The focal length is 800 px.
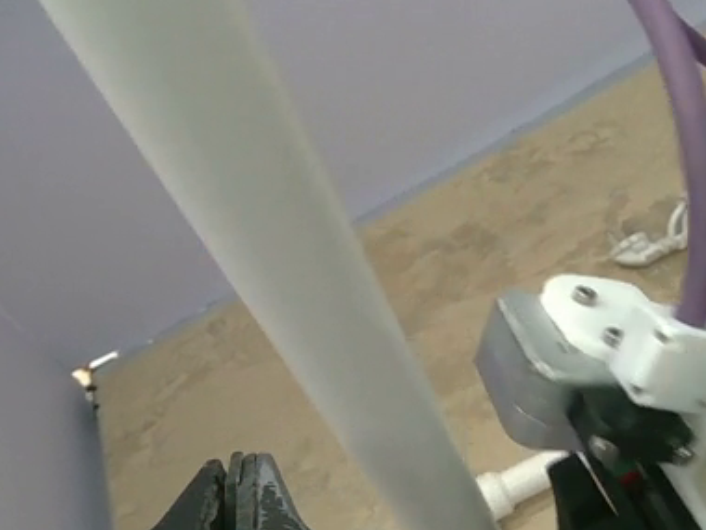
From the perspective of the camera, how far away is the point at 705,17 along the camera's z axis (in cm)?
89.7

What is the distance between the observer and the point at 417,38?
0.81m

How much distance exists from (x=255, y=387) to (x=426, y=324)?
0.18 m

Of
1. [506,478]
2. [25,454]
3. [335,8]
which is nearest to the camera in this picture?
[506,478]

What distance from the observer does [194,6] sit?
0.11m

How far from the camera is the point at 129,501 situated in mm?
734

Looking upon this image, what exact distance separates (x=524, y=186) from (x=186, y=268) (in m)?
0.37

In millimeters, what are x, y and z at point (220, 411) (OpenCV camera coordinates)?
(-131, 144, 764)

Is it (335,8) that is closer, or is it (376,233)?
(335,8)

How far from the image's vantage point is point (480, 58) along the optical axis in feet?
2.76

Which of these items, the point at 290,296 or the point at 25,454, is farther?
the point at 25,454

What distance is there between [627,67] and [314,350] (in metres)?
0.83

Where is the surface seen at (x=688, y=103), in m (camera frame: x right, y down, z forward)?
(0.067, -0.032, 0.170)

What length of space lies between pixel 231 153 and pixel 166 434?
70.0 cm

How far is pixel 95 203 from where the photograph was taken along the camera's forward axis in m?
0.80

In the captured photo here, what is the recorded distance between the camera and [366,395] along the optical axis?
0.531ft

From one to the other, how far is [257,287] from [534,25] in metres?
0.77

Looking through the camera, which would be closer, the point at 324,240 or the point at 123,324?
the point at 324,240

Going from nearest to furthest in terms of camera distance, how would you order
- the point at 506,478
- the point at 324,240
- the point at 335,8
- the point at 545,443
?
the point at 324,240 → the point at 545,443 → the point at 506,478 → the point at 335,8

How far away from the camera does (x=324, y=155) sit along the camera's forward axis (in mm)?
853

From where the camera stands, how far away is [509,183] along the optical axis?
2.718 ft

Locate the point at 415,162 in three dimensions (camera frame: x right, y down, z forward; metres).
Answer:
(0.065, -0.109, 0.890)

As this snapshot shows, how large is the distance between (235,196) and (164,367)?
0.75 meters
